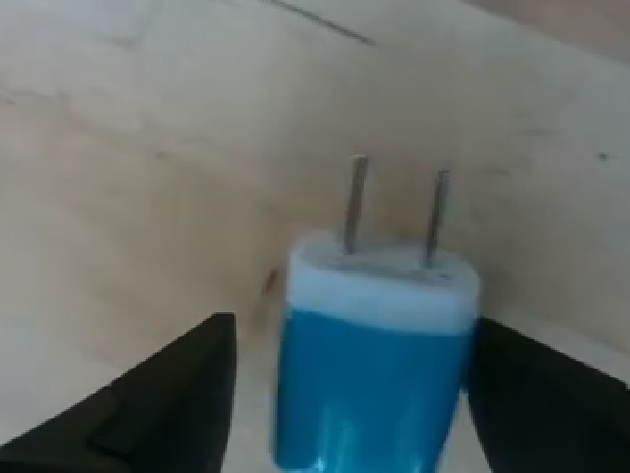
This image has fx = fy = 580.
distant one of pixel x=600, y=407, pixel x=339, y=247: Pixel x=339, y=247
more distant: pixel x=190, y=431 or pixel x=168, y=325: Pixel x=168, y=325
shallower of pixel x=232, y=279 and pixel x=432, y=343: Pixel x=432, y=343
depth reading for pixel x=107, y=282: 12 centimeters
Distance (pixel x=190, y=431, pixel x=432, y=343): 4 centimeters
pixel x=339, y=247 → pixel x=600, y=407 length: 5 centimeters
